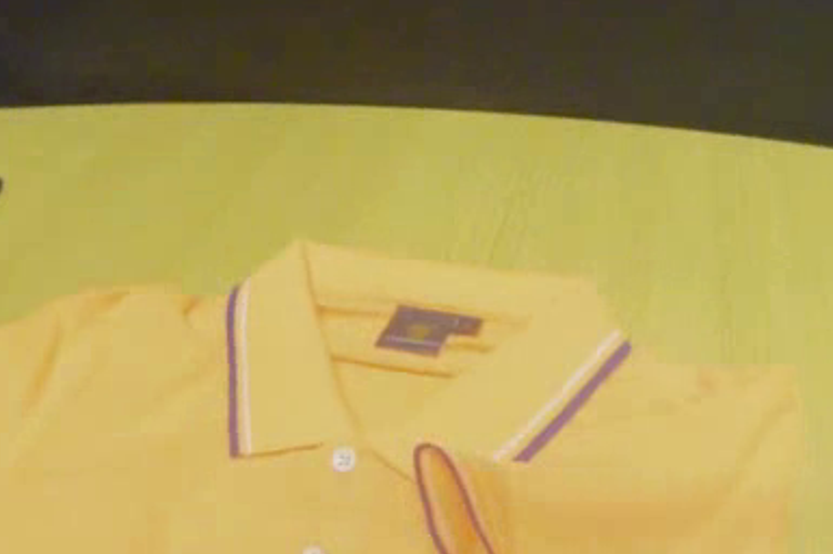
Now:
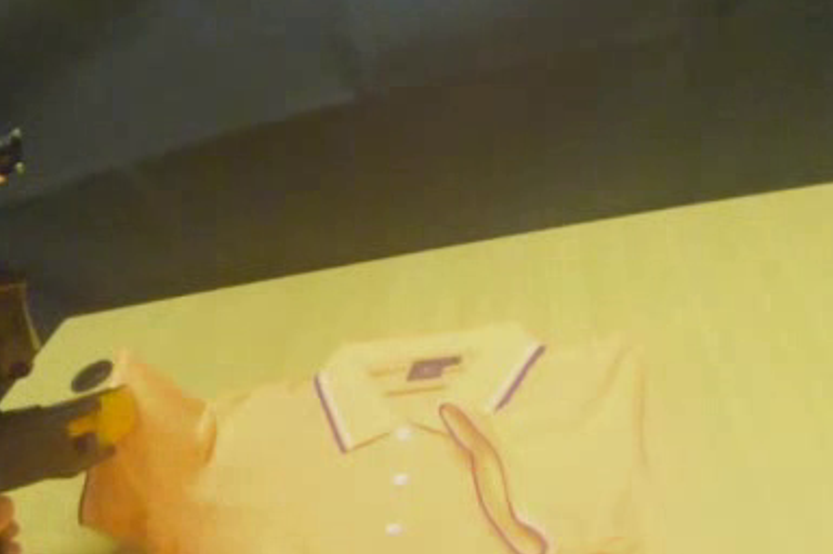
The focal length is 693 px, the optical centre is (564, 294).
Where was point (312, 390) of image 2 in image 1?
[220, 319]
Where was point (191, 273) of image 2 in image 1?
[146, 84]
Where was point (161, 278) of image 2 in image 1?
[109, 83]
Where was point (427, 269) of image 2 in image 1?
[466, 146]
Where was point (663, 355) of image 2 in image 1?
[823, 420]
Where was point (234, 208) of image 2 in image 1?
[219, 2]
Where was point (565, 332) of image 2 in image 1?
[666, 322]
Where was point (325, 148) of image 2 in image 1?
out of view
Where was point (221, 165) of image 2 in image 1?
out of view
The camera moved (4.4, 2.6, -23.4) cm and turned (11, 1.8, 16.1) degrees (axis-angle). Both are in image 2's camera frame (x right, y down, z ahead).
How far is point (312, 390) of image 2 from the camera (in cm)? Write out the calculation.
In image 1: (220, 319)
Lens distortion: too large to triangulate
Depth by eye ≈ 49.0 cm
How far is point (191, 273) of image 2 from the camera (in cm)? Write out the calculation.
In image 1: (146, 84)
Lens distortion: too large to triangulate
Depth by eye ≈ 69.6 cm
